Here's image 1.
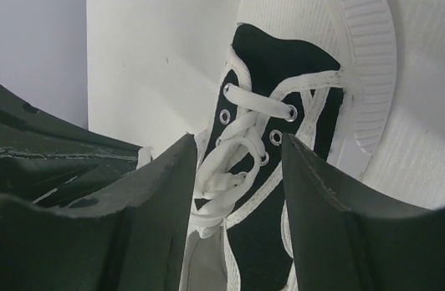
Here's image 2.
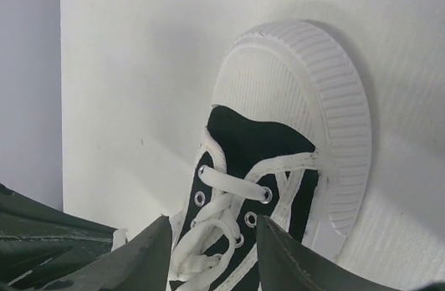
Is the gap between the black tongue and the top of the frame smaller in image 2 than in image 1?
no
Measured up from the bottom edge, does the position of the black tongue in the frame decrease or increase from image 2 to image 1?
increase
